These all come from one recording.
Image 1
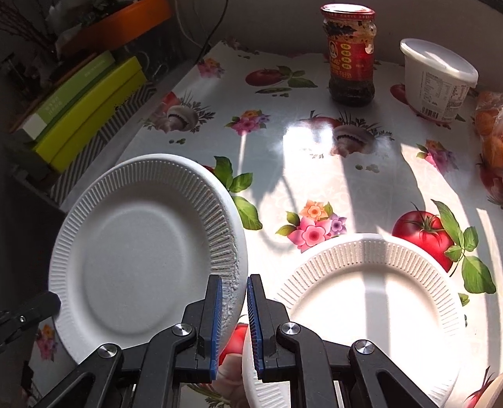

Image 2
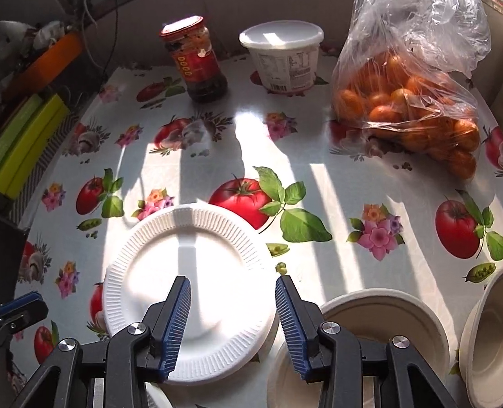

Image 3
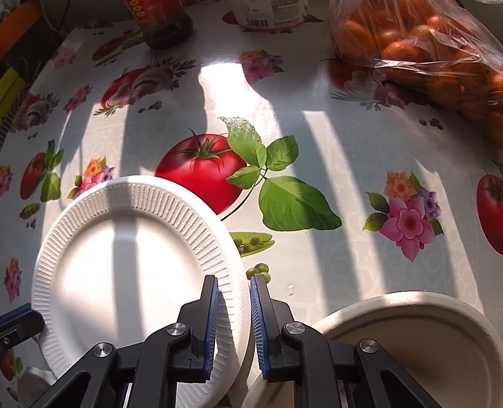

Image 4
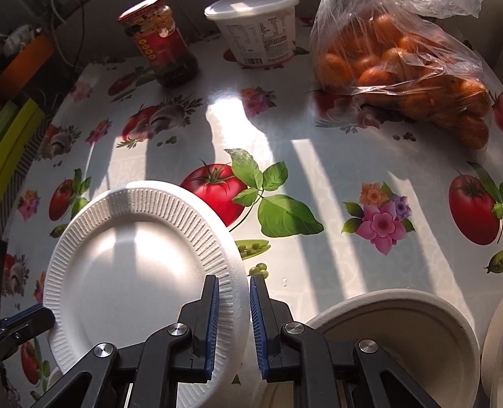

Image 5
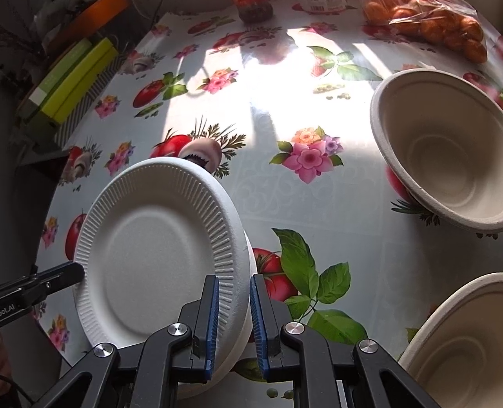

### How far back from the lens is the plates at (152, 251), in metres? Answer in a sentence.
The plates at (152, 251) sit 0.165 m from the camera.

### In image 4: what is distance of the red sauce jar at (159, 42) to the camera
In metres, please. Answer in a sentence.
The depth of the red sauce jar at (159, 42) is 0.240 m.

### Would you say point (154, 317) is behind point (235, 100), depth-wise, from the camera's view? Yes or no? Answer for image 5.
No

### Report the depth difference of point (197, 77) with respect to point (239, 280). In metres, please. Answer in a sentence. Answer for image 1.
Subtracting the depth of point (239, 280) from that of point (197, 77) gives 0.250 m.

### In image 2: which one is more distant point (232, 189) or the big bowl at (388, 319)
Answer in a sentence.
Of point (232, 189) and the big bowl at (388, 319), the one with the larger depth is point (232, 189).

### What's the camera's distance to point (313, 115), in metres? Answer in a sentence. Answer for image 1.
From the look of it, point (313, 115) is 0.294 m from the camera.

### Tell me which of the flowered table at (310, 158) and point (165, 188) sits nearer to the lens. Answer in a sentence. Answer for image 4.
Between the flowered table at (310, 158) and point (165, 188), the lens is nearest to point (165, 188).

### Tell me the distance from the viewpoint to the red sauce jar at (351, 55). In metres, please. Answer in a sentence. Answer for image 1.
The red sauce jar at (351, 55) lies at roughly 0.230 m from the camera.

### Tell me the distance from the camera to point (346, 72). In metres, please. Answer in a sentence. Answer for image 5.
From the look of it, point (346, 72) is 0.226 m from the camera.

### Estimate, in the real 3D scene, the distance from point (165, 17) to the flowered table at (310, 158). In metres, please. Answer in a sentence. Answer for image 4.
From point (165, 17) to the flowered table at (310, 158) it is 0.249 m.

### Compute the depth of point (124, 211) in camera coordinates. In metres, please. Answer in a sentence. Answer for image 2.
Relative to the camera, point (124, 211) sits at a depth of 0.282 m.

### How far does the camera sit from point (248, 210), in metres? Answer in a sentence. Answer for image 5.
The z-distance from the camera to point (248, 210) is 0.189 m.

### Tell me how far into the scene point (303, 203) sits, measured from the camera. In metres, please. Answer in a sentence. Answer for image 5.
The distance from the camera to point (303, 203) is 0.177 m.

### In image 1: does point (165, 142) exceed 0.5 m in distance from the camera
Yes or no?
No

